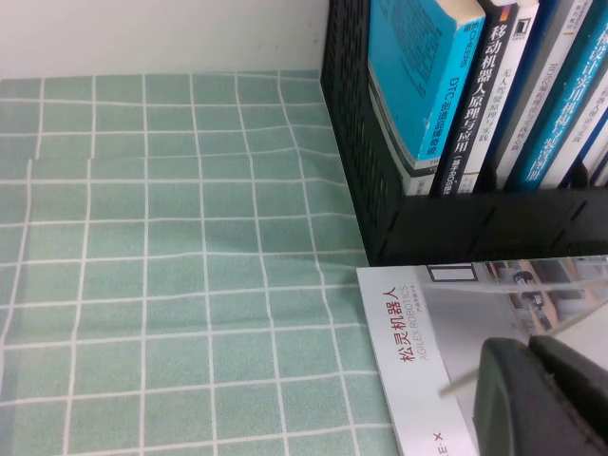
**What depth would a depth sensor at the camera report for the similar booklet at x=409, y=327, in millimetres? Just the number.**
469

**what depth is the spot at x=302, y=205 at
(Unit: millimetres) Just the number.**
549

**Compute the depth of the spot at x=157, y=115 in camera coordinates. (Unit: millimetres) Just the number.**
605

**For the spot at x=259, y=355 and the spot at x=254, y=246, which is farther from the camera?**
spot at x=254, y=246

